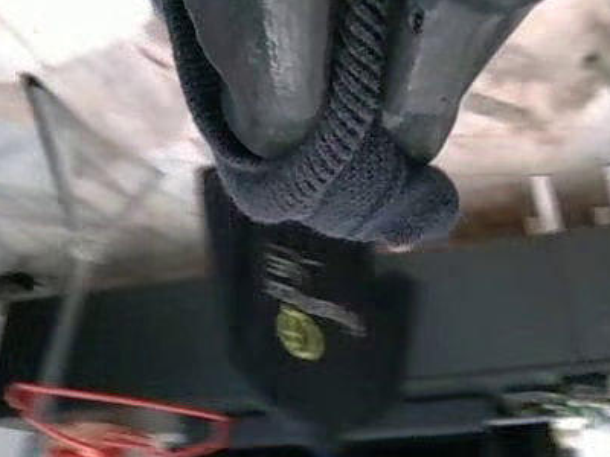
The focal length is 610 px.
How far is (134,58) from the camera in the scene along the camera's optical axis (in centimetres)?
107.7

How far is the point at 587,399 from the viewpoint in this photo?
1.262 m

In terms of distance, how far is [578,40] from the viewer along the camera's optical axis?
1.093m

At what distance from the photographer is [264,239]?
84.5 centimetres

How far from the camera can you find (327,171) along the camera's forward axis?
0.073 m

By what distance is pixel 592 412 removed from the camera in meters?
1.474

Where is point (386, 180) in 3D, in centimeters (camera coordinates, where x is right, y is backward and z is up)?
(1.0, -7.6, 0.6)

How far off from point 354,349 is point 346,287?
0.092 metres

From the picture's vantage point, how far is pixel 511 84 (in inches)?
47.15

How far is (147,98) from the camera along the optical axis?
46.02 inches

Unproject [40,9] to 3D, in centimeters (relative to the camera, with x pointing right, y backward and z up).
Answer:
(-42.8, -97.8, 35.4)

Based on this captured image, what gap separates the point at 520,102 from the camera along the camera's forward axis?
1246 mm

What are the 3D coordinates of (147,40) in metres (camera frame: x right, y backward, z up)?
(-0.271, -1.041, 0.325)

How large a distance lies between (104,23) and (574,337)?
1.076 metres

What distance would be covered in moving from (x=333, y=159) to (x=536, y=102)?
4.254 feet

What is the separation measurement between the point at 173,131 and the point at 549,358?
905mm
